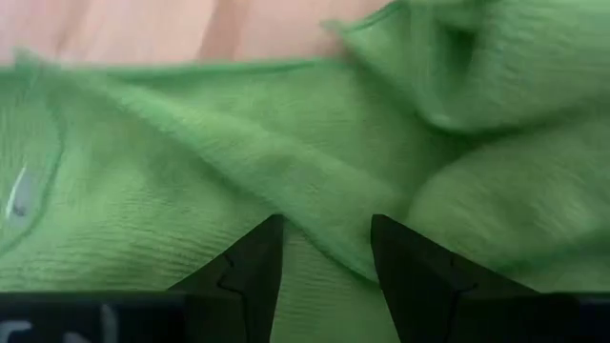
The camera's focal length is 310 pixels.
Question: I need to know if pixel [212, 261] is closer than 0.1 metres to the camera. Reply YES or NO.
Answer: YES

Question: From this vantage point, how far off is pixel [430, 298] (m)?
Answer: I'd say 0.068 metres.

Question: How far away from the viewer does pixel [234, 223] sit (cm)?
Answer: Roughly 10.9 centimetres.

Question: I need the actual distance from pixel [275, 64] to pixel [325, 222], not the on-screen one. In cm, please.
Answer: Looks like 6.6 centimetres.

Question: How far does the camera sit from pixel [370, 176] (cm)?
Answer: Roughly 11.9 centimetres from the viewpoint.

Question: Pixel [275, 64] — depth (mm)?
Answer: Somewhere near 124 millimetres.

